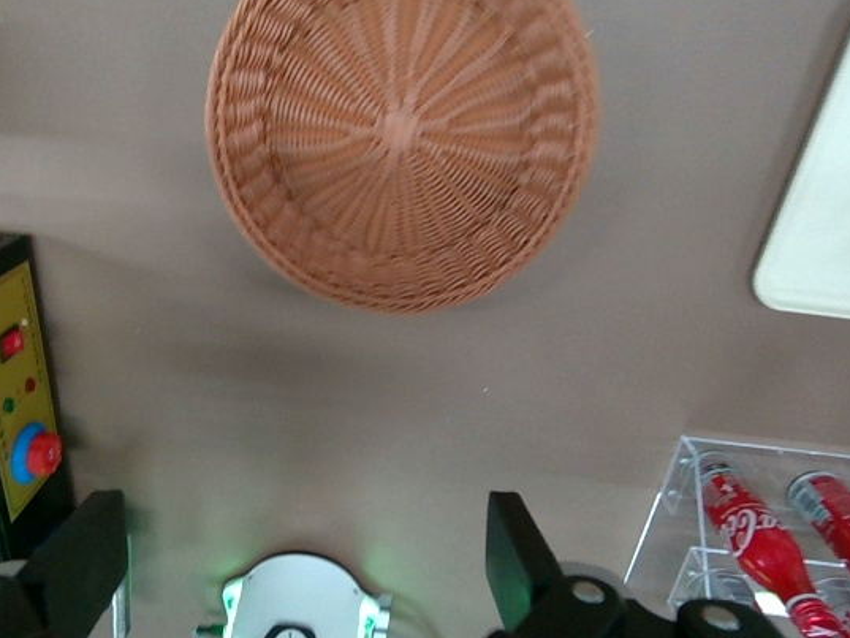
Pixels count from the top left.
how far forward along the approach axis is the basket at pixel 401,110 relative to the finger tips
In cm, please. A rough figure will do.
36 centimeters

What's the planar correction from the current tool axis to the basket at pixel 401,110, in cm? A rough figure will do.
5 centimeters right; 15 centimeters up

